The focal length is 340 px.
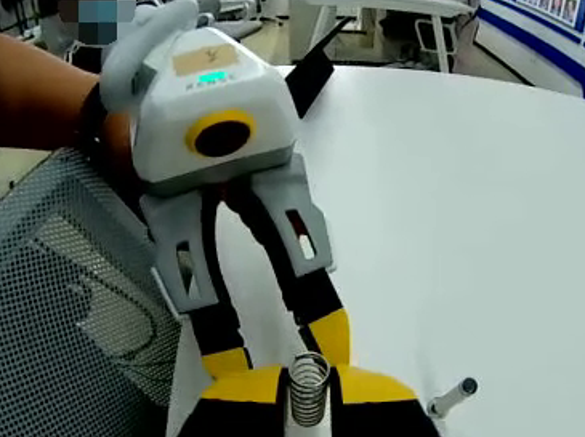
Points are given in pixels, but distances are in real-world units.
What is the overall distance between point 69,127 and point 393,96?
50.7 cm

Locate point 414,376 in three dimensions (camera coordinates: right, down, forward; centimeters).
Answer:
(9.0, 12.1, 22.3)

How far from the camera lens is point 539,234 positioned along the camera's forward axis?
313mm

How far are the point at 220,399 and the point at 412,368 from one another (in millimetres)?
196

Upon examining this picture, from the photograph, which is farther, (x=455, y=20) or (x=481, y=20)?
(x=481, y=20)

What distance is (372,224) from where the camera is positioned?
1.098 feet

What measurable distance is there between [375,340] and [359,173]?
209 millimetres

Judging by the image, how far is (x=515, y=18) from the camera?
8.220ft

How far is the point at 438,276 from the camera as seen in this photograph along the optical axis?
11.27 inches

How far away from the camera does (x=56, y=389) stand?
0.559ft

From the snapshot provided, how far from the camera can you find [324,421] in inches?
8.04

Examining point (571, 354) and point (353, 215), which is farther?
point (353, 215)

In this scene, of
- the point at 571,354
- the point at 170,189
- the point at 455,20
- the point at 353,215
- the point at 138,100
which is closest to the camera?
the point at 138,100

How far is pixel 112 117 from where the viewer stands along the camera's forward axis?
182 mm

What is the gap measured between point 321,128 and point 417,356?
1.105ft

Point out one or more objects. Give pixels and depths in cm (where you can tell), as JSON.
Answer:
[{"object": "mesh chair", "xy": [50, 327]}, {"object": "long white desk", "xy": [563, 245], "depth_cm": 29.8}]

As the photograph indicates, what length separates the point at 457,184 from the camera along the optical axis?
1.230 ft

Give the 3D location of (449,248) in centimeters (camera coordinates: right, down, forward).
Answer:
(15.5, 3.1, 30.7)
